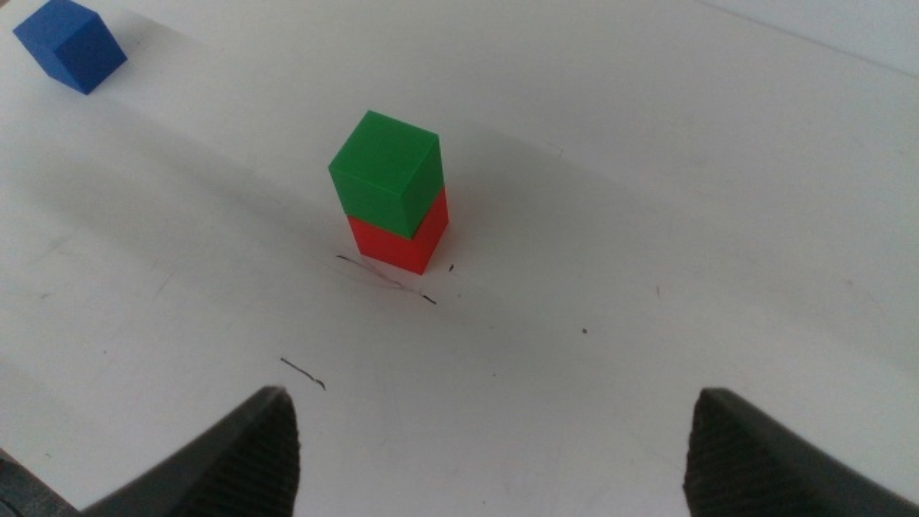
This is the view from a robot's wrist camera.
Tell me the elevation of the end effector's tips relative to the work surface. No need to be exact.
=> 28 cm
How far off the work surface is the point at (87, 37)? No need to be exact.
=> 5 cm
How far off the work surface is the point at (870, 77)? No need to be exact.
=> 0 cm
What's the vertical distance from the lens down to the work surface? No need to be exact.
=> 40 cm
